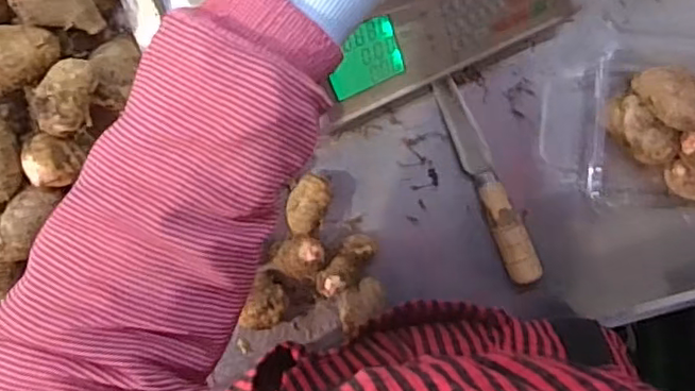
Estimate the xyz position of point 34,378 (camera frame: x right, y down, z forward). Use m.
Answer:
(-0.130, 0.076, 0.272)

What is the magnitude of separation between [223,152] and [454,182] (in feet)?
0.99

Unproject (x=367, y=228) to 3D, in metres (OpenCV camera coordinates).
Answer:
(0.017, 0.028, 0.549)

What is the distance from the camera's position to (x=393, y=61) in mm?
497

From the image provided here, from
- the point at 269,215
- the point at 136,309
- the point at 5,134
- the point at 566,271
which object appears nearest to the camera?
the point at 136,309

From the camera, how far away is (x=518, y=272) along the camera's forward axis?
530 mm

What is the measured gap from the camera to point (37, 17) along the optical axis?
1.466ft

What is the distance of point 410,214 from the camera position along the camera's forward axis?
1.810ft

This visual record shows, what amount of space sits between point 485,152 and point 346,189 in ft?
0.39

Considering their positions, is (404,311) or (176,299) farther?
(404,311)

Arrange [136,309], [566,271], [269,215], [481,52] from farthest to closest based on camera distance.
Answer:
[566,271] → [481,52] → [269,215] → [136,309]

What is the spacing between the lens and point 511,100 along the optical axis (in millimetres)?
546

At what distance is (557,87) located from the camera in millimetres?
546

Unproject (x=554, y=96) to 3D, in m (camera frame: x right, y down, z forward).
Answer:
(0.173, -0.083, 0.547)

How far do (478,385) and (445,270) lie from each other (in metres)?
0.27

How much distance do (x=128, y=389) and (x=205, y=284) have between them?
0.05m

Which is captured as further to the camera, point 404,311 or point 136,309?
point 404,311

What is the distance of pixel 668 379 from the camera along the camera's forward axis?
755 millimetres

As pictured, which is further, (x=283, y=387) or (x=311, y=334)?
(x=311, y=334)

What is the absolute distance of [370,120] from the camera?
0.54 metres

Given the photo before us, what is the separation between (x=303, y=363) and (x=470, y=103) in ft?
0.81

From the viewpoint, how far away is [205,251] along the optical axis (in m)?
0.29

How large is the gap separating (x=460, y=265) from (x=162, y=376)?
31.8cm
